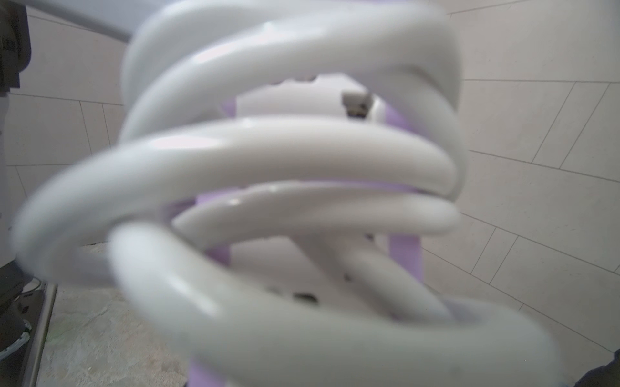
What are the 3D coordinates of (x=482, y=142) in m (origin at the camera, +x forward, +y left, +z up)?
(0.478, -0.399, 0.126)

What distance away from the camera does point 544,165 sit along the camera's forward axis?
416mm

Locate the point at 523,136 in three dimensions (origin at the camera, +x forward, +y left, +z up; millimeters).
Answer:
(431, -442, 125)

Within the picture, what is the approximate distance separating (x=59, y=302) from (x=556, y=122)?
3.145ft

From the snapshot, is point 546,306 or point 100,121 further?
point 100,121

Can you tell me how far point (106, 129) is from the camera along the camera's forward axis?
1.768ft

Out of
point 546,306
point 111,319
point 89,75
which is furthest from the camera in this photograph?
point 89,75

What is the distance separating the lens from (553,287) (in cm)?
42.4

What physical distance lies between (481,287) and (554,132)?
0.326m

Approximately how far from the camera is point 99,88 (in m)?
0.508

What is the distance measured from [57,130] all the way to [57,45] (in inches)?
6.46

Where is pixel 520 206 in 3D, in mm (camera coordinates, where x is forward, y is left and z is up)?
(446, -450, -5)

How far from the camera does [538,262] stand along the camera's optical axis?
0.435 m

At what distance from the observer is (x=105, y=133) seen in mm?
541

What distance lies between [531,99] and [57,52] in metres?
0.959

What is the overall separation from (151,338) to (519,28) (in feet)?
2.793

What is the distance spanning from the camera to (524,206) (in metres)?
0.441

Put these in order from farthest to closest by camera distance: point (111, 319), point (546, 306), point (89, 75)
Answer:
point (89, 75) → point (546, 306) → point (111, 319)

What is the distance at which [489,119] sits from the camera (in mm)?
464

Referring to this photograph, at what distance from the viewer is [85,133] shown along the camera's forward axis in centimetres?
51.9

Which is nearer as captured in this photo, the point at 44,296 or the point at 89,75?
the point at 44,296

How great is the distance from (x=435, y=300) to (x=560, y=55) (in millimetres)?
593

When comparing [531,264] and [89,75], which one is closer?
[531,264]
